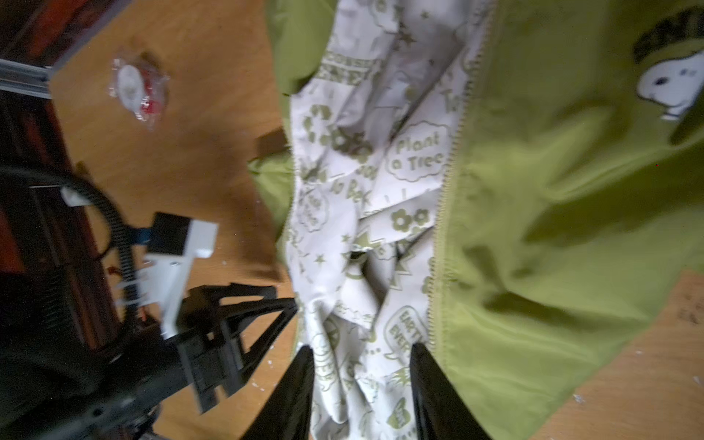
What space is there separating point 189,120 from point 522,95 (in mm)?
383

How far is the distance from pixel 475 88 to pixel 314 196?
0.439 ft

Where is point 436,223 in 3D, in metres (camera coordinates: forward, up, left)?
(0.181, -0.004, -0.057)

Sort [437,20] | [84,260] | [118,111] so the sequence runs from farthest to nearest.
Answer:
[84,260] > [118,111] > [437,20]

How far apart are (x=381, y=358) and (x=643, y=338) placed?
20.2 cm

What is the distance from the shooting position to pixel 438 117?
6.54 inches

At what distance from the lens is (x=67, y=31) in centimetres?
41.2

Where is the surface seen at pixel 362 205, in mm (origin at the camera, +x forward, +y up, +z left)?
(189, 9, -3)

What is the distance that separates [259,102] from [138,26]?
235 millimetres

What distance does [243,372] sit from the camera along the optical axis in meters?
0.207

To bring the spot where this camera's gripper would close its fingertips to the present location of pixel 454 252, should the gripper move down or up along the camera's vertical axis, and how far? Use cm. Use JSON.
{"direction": "up", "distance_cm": 2.6}

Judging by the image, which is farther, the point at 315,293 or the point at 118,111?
the point at 118,111

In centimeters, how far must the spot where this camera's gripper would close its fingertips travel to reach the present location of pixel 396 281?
11.8

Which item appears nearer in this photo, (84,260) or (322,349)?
(322,349)

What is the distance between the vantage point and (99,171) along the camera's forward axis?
44.7cm

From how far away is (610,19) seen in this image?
13.6 centimetres

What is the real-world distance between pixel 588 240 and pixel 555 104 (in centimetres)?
8.0

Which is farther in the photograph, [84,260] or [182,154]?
[84,260]

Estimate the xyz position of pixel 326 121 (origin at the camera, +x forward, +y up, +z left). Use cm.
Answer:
(19.0, 6.9, 2.5)

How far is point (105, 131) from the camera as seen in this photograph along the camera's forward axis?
1.370ft

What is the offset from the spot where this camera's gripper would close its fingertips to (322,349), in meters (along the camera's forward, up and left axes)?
(0.130, -0.063, 0.032)

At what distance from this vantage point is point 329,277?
20.0cm

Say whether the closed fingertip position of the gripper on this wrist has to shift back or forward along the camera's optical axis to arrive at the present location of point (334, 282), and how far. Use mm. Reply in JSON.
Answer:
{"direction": "forward", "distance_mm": 109}

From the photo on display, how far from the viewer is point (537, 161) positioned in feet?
0.507

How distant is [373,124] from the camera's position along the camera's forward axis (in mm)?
177

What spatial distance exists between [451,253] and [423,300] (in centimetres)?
4.6

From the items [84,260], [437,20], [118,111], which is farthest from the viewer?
[84,260]
